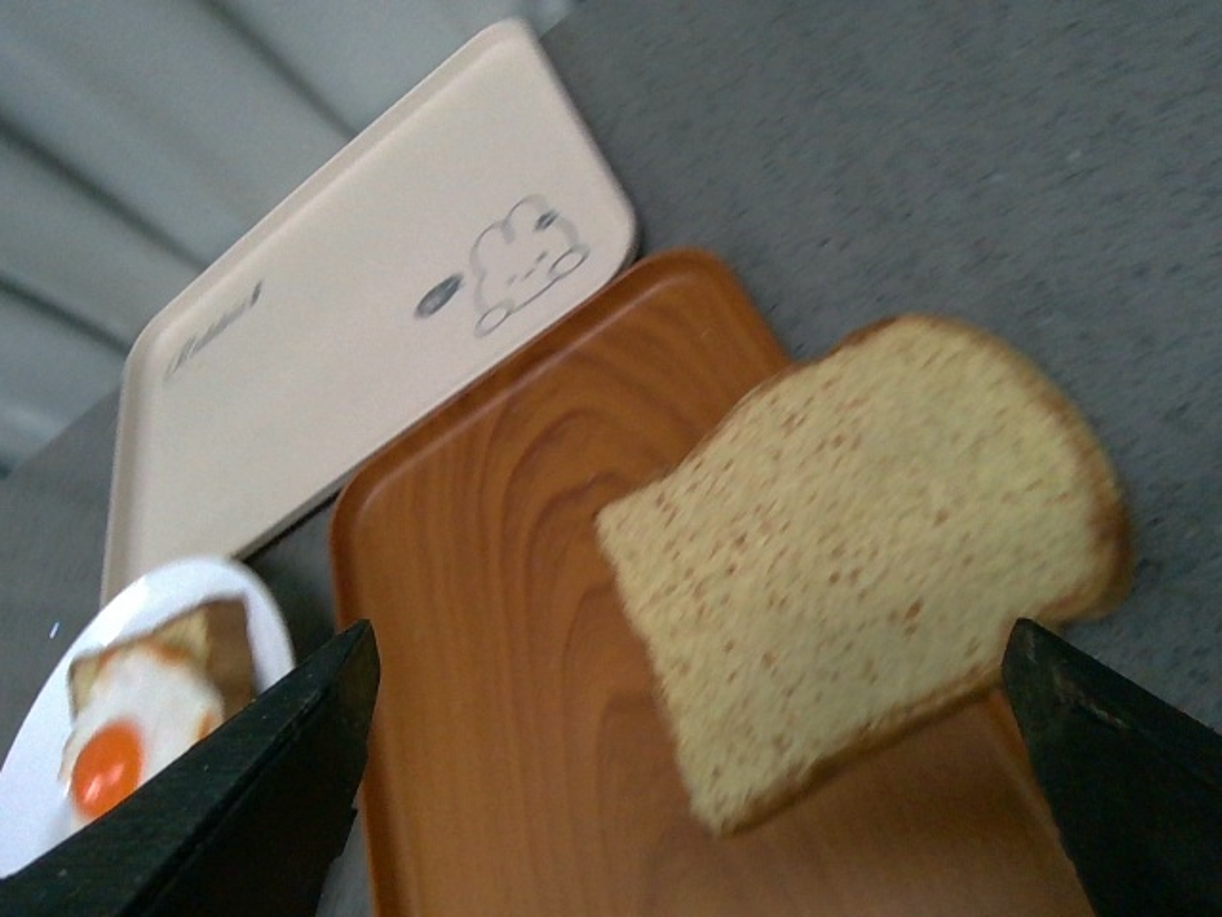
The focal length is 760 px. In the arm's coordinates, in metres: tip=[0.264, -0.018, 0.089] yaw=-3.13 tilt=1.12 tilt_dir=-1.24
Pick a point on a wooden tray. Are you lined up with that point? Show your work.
Wooden tray: pixel (524, 791)
Where the gripper would land if it went straight down: (917, 768)
Offset right in the image: about -0.133 m
Offset up in the image: about -0.001 m
Image right, in the arm's axes = (cos(yaw), sin(yaw)) = (cos(-3.13), sin(-3.13)) = (-1.000, -0.012)
Image up, in the arm's axes = (-sin(yaw), cos(yaw)) = (0.012, -1.000)
Move = offset right * image right + offset up * image up = -0.133 * (-1.000, -0.012) + (-0.001) * (0.012, -1.000) = (0.133, 0.003) m
Target = tip + move = (0.264, -0.018) + (0.133, 0.003) = (0.397, -0.015) m
Distance to move = sqrt(0.133^2 + 0.003^2) = 0.133 m
Lined up (within 0.02 m)? 0.133 >= 0.02, so no
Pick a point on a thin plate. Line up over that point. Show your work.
Thin plate: pixel (31, 791)
Where the gripper would land if it went straight down: (917, 768)
Offset right in the image: about -0.415 m
Offset up in the image: about 0.005 m, after correcting for the viewing angle (in raw pixels, the point is below the landing spot)
Image right, in the arm's axes = (cos(yaw), sin(yaw)) = (cos(-3.13), sin(-3.13)) = (-1.000, -0.012)
Image up, in the arm's axes = (-sin(yaw), cos(yaw)) = (0.012, -1.000)
Move = offset right * image right + offset up * image up = -0.415 * (-1.000, -0.012) + 0.005 * (0.012, -1.000) = (0.415, 0.000) m
Target = tip + move = (0.264, -0.018) + (0.415, 0.000) = (0.679, -0.018) m
Distance to move = sqrt(0.415^2 + 0.000^2) = 0.415 m
Already lined up (within 0.02 m)? 0.415 >= 0.02, so no
